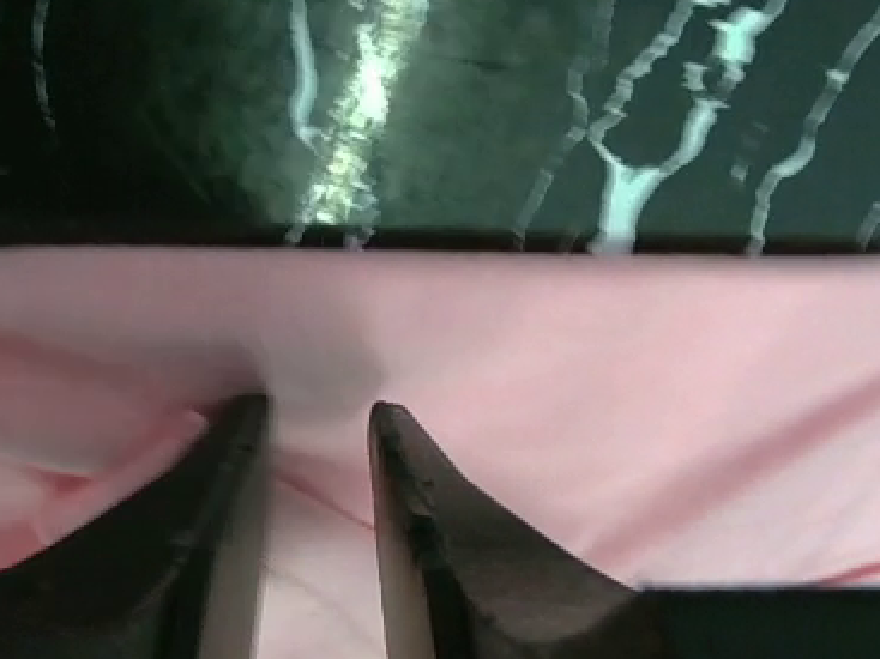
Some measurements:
Q: how far sideways is the pink cloth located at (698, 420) from the tool tip
Measure in centimeters.
A: 8.3 centimetres right
Q: How much further along its pointing direction must the tool tip go to reach the level of the pink cloth in centimeters?
A: approx. 3.0 centimetres
